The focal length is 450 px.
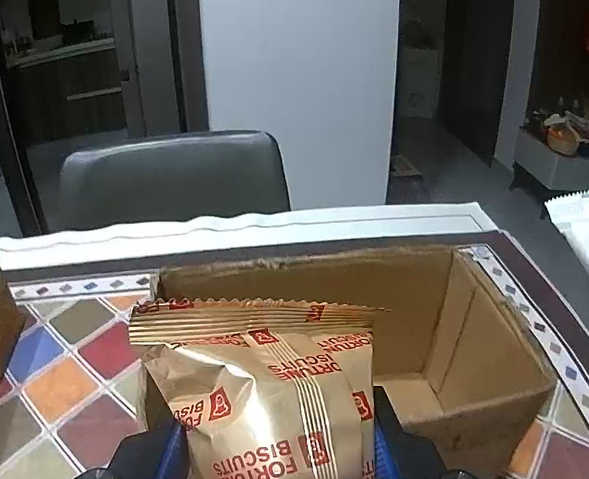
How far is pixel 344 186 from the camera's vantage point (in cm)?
152.3

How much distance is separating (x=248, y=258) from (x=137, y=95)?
3.909 ft

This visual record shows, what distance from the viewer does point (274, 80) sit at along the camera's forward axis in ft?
4.249

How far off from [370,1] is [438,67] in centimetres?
233.9

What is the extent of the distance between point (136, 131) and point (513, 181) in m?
2.073

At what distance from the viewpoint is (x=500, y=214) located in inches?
85.89

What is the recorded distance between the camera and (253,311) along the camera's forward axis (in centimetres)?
10.7

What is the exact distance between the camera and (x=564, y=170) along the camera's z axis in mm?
1973

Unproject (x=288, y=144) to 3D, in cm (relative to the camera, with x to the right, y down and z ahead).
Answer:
(-1.7, -30.6, 141.2)

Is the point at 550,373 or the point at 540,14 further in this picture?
the point at 540,14

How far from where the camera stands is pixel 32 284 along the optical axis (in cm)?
53.4

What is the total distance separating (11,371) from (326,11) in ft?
3.967

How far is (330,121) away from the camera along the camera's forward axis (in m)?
1.390

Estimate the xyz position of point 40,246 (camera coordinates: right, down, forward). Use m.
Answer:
(-0.394, 0.004, 0.615)

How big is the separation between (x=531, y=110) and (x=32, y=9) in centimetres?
367.3

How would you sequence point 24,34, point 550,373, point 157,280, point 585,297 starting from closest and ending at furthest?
point 550,373, point 157,280, point 585,297, point 24,34

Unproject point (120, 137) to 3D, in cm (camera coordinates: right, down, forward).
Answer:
(-124.7, -75.7, 300.7)

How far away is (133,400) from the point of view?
0.383 m

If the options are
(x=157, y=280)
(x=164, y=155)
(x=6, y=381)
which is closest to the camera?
(x=157, y=280)

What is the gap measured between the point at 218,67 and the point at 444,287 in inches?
43.83

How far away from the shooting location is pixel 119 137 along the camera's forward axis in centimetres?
303.2

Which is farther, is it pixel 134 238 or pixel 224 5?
pixel 224 5

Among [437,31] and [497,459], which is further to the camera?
[437,31]
